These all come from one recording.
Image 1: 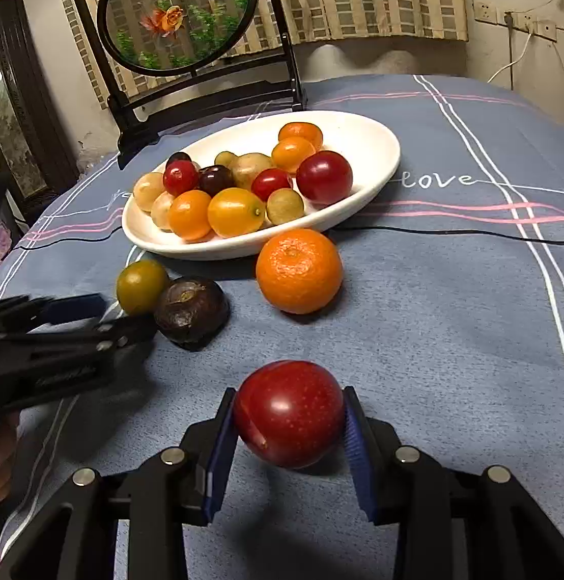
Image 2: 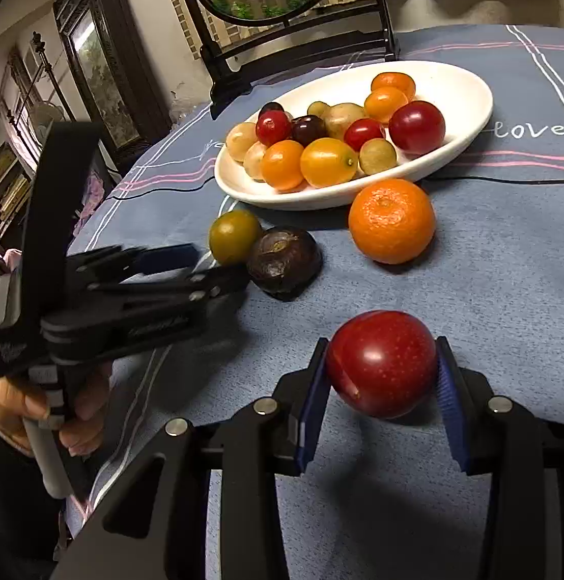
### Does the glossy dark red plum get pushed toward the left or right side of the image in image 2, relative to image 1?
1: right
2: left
1

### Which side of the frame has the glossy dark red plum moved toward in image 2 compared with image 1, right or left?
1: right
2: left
1

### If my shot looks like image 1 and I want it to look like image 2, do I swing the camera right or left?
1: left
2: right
1

